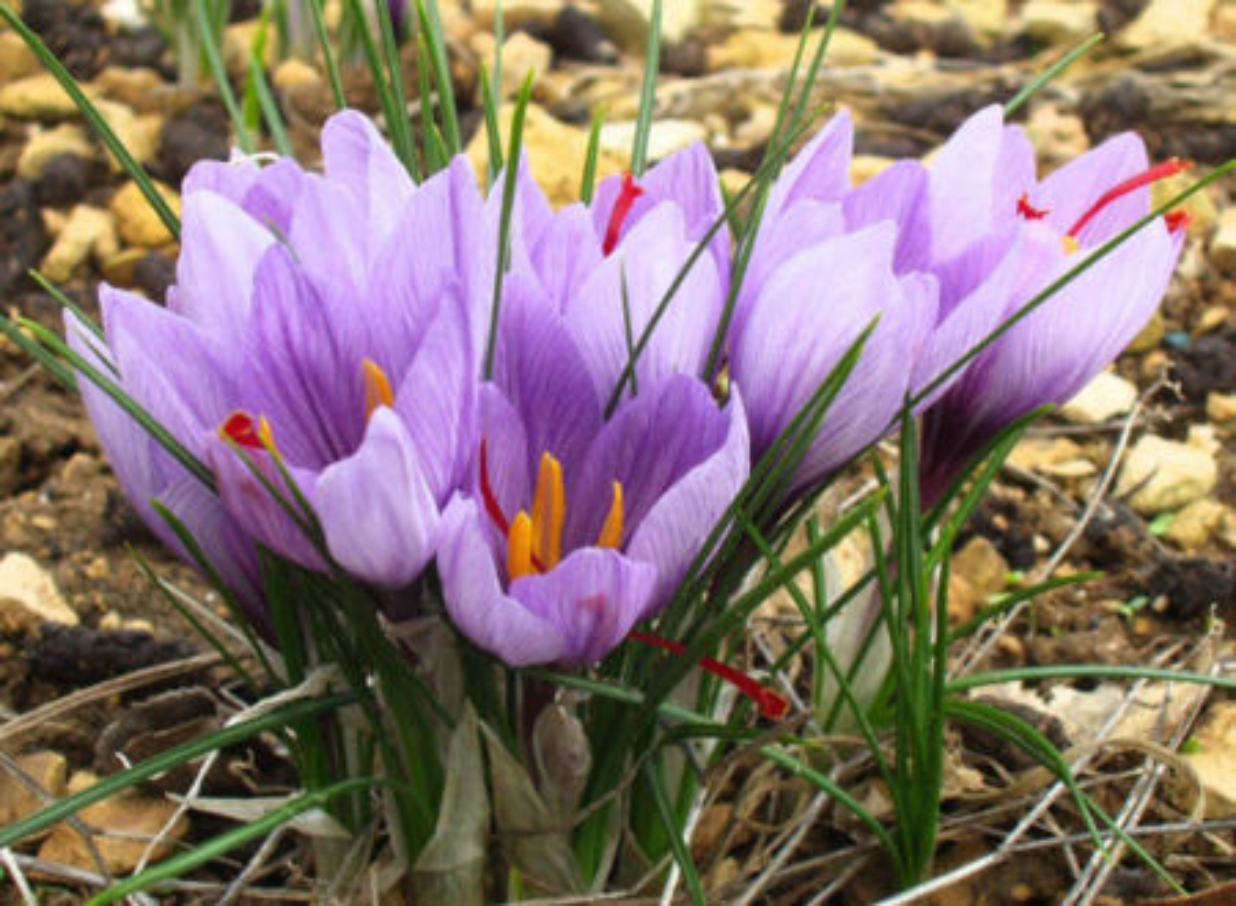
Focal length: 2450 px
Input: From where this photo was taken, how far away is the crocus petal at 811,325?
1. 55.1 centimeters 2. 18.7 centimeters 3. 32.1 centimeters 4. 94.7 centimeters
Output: 3
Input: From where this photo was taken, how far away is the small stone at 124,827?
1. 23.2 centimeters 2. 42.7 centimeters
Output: 2
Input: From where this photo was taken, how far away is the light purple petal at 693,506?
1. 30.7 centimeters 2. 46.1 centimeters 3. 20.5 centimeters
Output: 1
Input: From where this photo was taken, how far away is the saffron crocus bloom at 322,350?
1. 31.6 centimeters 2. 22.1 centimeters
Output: 1
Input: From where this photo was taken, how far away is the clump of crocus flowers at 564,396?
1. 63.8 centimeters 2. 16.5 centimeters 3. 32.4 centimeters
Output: 3
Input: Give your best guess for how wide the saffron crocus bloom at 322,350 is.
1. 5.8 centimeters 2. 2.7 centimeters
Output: 1
